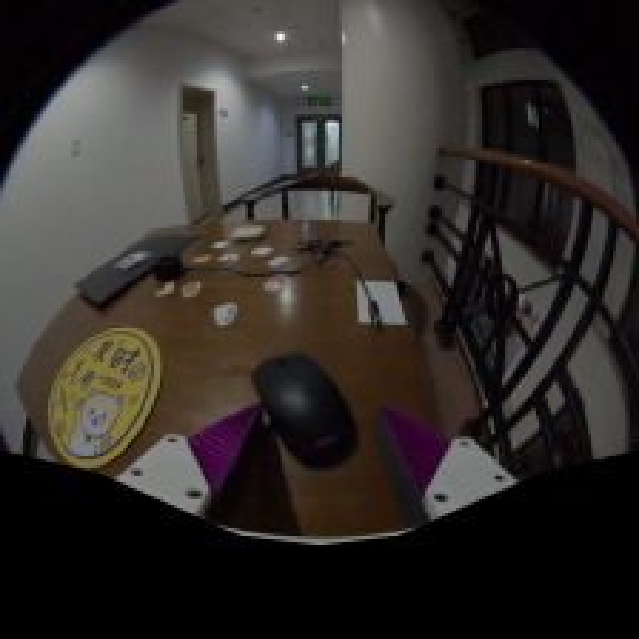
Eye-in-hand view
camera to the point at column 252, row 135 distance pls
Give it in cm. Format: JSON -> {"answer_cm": 368.2}
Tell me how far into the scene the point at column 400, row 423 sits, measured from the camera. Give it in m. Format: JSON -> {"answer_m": 0.131}
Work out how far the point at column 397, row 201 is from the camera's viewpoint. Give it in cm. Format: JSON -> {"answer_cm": 126.2}
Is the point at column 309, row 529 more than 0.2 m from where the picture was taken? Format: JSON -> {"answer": false}
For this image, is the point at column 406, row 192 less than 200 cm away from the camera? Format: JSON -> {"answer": true}
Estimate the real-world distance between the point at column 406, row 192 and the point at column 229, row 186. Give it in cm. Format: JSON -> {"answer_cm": 333.3}
